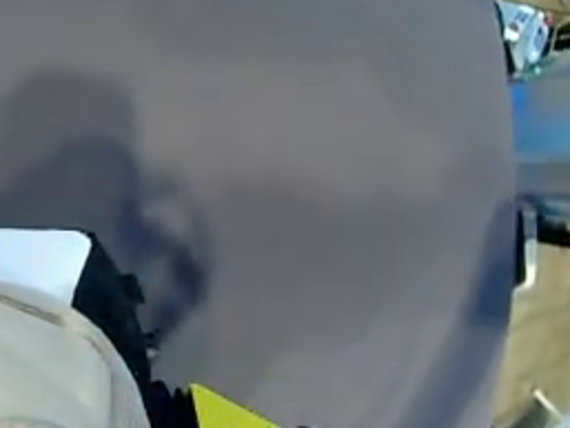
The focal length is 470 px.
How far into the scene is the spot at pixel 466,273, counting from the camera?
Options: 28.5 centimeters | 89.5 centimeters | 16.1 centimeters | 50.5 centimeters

50.5 centimeters

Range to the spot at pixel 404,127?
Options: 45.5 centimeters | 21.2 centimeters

45.5 centimeters

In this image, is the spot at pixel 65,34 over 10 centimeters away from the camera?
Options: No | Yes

Yes

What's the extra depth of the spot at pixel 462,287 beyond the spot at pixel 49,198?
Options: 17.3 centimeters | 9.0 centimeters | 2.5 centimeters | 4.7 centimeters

17.3 centimeters

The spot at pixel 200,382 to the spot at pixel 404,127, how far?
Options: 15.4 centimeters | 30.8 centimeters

30.8 centimeters

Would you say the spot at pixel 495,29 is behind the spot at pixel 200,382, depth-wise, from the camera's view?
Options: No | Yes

Yes

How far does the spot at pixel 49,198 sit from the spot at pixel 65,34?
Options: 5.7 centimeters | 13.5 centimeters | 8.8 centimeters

13.5 centimeters

